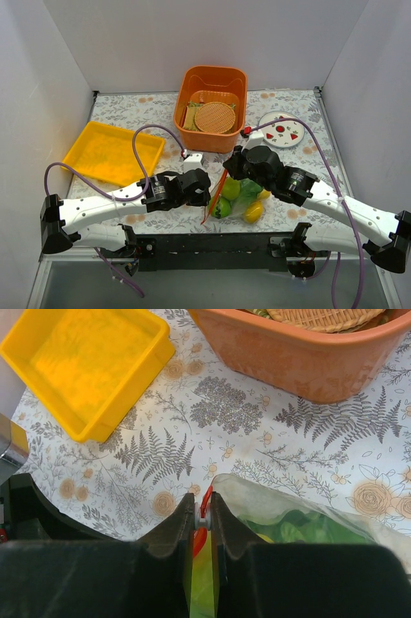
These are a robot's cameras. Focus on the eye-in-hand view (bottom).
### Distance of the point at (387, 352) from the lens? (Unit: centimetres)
23.4

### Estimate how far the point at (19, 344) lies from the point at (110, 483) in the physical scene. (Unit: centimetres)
41.5

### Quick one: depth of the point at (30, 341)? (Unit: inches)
22.9

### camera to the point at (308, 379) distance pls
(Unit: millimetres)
276

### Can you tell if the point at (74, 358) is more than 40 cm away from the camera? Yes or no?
yes

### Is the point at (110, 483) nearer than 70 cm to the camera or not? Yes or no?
yes

